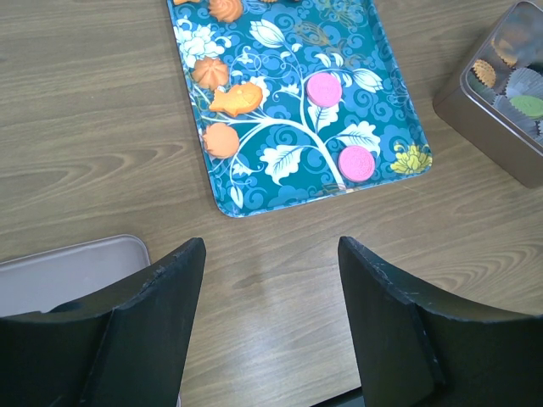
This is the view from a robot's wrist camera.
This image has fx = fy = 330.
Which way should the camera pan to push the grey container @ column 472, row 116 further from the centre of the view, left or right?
left
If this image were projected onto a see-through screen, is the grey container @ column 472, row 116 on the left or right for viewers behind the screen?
left
